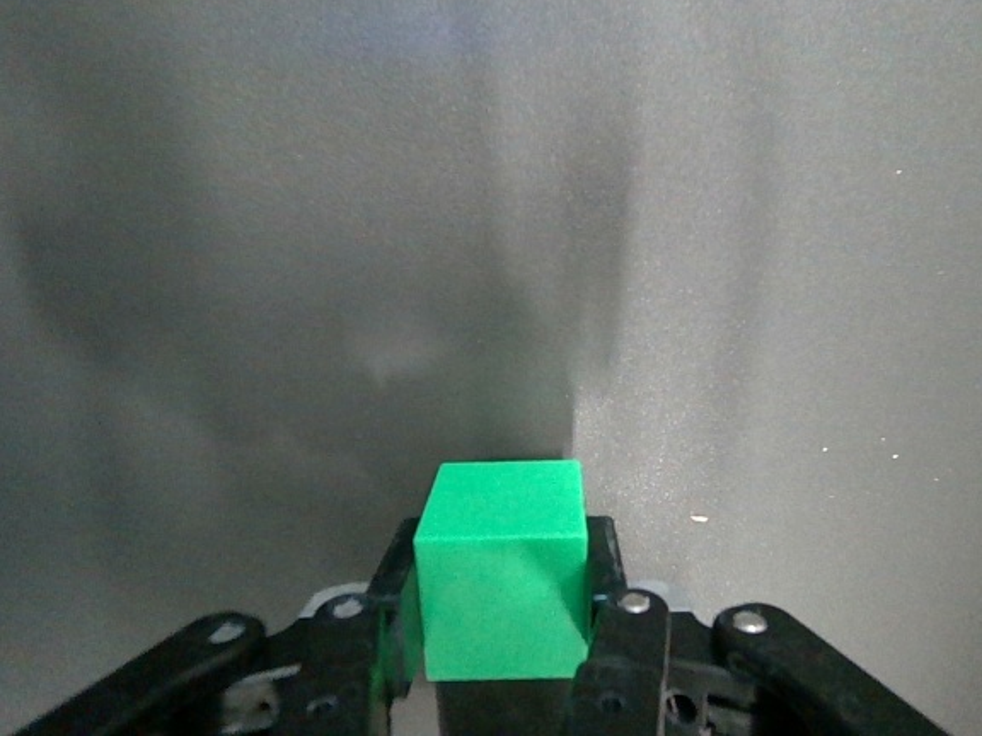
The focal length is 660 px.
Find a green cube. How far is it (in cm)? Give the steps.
Position in the image: (502, 535)
Opposite edges: (498, 464), (505, 678)
Apparent size = √((505 - 498)² + (678 - 464)²) = 214 px
Physical size ≈ 4.8 cm
Depth = focal length · physical size / apparent size = 660 · 4.8 / 214 = 14.8 cm
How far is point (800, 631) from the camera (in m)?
0.11
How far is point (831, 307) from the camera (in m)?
0.17
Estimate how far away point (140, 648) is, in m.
0.19
